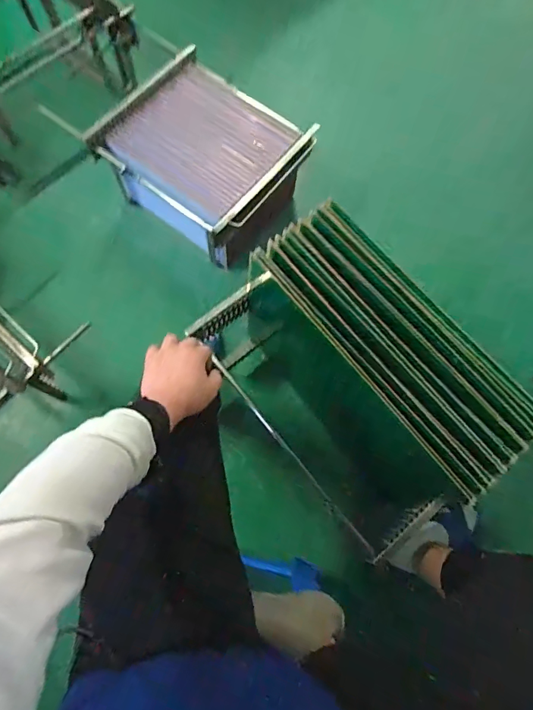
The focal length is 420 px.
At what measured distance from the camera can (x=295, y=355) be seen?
3.697 feet

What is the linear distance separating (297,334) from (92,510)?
84.0 centimetres

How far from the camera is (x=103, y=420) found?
1.353ft

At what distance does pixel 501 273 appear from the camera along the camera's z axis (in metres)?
1.652

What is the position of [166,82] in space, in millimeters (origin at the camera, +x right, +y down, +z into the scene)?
(-271, -740, 1142)

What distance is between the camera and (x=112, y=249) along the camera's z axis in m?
1.312

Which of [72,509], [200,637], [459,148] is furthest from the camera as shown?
[459,148]

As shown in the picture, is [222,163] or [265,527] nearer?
[265,527]

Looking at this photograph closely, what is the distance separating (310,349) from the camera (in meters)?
1.114

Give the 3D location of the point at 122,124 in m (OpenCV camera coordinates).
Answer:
(-0.373, -0.598, 1.090)

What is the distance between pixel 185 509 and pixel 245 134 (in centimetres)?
97.4

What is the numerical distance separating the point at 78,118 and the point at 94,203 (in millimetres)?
269

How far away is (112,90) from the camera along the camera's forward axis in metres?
1.331

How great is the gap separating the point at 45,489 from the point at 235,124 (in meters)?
1.063

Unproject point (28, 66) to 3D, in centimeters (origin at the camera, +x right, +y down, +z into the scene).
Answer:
(-65.3, -79.4, 115.4)

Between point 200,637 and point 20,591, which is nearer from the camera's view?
point 20,591

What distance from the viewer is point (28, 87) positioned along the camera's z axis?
46.61 inches

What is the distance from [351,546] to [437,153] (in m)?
1.690

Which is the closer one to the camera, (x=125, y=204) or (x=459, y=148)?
(x=125, y=204)

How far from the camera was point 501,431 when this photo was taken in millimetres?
694

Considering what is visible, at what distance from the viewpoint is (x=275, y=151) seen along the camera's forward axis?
3.635ft

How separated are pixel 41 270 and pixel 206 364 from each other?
2.980 ft

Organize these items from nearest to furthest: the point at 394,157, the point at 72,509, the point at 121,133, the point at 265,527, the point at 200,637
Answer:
1. the point at 72,509
2. the point at 200,637
3. the point at 265,527
4. the point at 121,133
5. the point at 394,157
